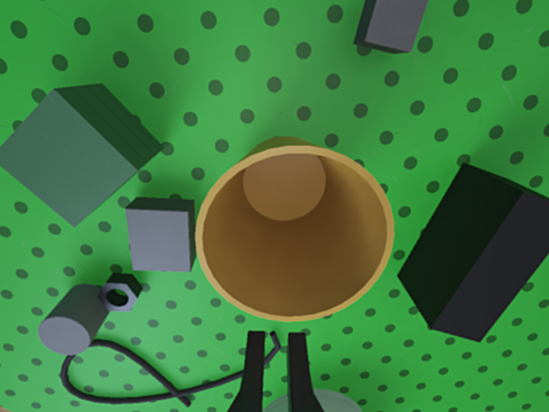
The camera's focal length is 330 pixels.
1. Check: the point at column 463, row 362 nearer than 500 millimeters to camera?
yep
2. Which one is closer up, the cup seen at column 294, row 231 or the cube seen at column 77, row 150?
the cube
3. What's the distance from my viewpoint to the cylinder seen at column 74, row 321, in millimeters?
225 millimeters
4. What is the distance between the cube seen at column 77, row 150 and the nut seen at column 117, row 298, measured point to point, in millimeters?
137 millimeters
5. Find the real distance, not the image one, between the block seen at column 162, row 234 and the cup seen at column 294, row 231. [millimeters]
88 millimeters
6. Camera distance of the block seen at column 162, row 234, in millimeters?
220 millimeters
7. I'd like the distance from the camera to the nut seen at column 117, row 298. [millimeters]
258 millimeters
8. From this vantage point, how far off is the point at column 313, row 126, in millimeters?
217 millimeters
